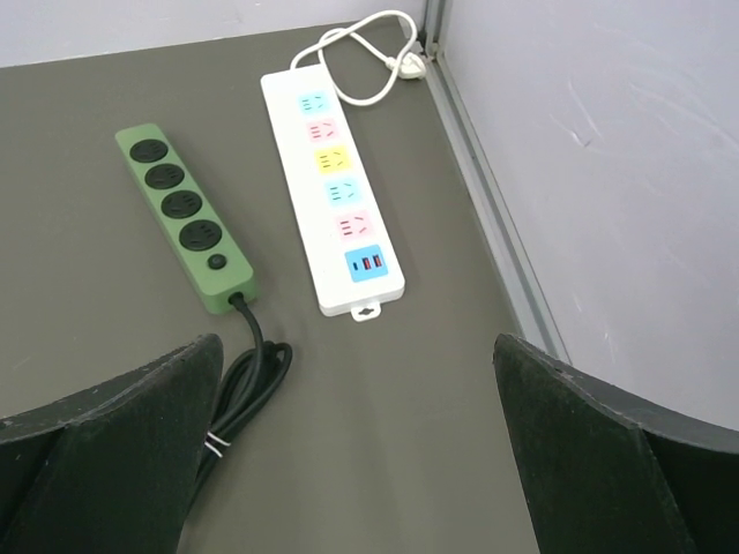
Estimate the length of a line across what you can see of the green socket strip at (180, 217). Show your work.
Actual size ≈ 4.7 cm
Edge pixels: (162, 228), (207, 202)
Size in the image = √((207 − 162)² + (228 − 202)²) = 52 px
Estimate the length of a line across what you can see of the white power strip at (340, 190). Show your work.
Actual size ≈ 7.9 cm
Edge pixels: (292, 203), (369, 183)
Size in the image = √((369 − 292)² + (203 − 183)²) = 80 px
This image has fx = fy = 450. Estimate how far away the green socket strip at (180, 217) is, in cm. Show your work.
Distance = focal length × actual size / size in the image = 450 × 4.7 / 52 = 40.7 cm
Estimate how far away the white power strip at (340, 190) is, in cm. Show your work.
Distance = focal length × actual size / size in the image = 450 × 7.9 / 80 = 44.4 cm
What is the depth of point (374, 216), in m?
0.434
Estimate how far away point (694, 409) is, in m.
0.299
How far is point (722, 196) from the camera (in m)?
0.250
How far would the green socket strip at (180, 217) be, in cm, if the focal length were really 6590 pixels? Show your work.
Distance = focal length × actual size / size in the image = 6590 × 4.7 / 52 = 595.6 cm
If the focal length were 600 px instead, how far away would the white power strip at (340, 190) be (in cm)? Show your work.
Distance = focal length × actual size / size in the image = 600 × 7.9 / 80 = 59.2 cm
